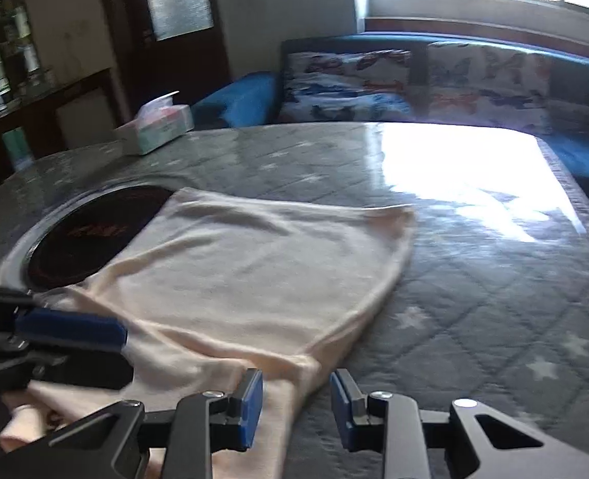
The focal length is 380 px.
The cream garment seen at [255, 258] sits 0.33 m from the camera.
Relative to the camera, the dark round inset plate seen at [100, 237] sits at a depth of 0.43 m.
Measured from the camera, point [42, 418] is 0.19 m away.
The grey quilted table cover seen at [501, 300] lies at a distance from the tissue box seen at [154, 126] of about 0.61 m.
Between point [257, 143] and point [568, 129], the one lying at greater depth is point [568, 129].
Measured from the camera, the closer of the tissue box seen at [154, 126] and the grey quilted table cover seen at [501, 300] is the grey quilted table cover.
